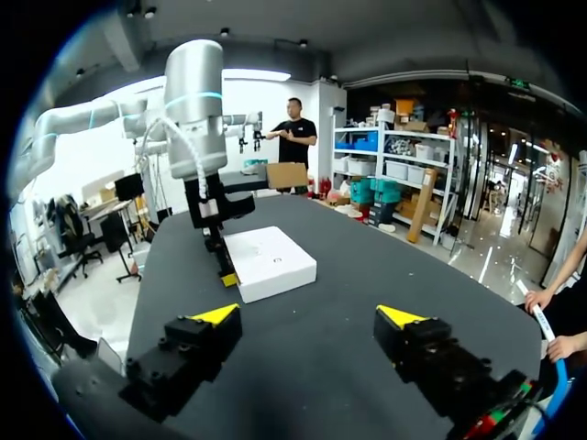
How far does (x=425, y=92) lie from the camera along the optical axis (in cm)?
194.3

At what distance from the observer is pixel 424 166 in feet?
7.17

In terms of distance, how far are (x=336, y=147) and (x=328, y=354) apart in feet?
12.58

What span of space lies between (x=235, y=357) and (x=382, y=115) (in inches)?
123.65

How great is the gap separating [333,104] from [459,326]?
414.7cm

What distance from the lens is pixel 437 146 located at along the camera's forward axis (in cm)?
207.3

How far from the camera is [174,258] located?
1.361 ft

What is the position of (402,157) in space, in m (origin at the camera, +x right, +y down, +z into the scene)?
(1.327, -1.090, 2.291)

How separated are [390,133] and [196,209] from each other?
2913mm

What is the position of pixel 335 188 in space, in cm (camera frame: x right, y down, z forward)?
(57.7, -96.0, 382.8)

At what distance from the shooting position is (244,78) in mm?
2452

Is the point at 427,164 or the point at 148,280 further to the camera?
the point at 427,164

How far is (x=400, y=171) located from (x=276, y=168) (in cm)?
190.5

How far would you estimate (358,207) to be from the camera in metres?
2.86

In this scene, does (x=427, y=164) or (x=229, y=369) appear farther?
(x=427, y=164)

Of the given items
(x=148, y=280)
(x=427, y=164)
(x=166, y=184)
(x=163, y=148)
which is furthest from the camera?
(x=166, y=184)

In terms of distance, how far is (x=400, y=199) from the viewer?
8.683 feet

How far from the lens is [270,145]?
10.625 ft

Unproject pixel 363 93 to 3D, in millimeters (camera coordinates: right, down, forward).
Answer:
(1134, -2833, 2965)

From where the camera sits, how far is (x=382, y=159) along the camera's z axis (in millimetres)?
2653

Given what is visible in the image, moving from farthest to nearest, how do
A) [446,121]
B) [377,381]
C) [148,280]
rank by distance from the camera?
[446,121], [148,280], [377,381]

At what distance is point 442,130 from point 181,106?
8.550 feet

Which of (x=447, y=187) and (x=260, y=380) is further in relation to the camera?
(x=447, y=187)
